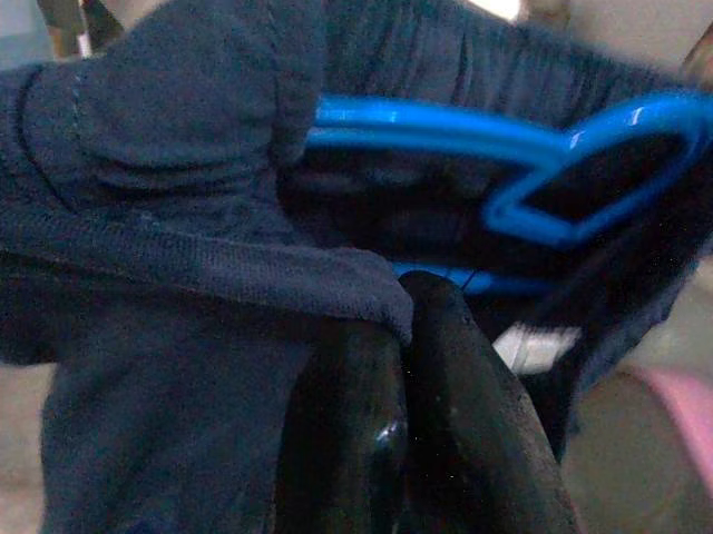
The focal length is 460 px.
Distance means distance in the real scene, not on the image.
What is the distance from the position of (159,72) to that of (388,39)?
68mm

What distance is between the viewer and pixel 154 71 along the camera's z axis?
0.083m

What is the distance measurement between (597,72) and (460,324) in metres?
0.134

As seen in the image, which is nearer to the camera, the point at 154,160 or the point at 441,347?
the point at 441,347

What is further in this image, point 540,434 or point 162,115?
point 162,115

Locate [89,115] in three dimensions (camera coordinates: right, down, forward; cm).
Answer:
(-5.0, -2.8, 8.2)

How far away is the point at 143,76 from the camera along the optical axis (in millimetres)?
83

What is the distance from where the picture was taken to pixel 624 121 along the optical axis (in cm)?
15.9

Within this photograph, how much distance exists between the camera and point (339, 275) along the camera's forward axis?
7.4 cm

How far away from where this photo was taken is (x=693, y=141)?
181mm

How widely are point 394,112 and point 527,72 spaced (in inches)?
2.15

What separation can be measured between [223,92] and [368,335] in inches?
2.33

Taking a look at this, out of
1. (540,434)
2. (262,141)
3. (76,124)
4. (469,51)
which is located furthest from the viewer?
(469,51)

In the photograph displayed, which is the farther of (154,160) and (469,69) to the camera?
(469,69)

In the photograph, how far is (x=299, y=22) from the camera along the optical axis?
0.309 ft

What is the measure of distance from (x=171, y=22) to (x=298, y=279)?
0.055 m

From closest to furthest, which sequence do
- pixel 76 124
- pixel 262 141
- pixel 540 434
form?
1. pixel 540 434
2. pixel 76 124
3. pixel 262 141

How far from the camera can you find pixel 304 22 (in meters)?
0.095

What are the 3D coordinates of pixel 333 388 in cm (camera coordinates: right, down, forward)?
(-0.4, 1.6, 6.1)

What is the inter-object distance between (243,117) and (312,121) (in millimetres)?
23

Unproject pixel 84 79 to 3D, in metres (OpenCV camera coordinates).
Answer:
(-0.050, -0.034, 0.081)

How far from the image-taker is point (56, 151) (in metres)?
0.082

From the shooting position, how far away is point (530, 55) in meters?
0.150
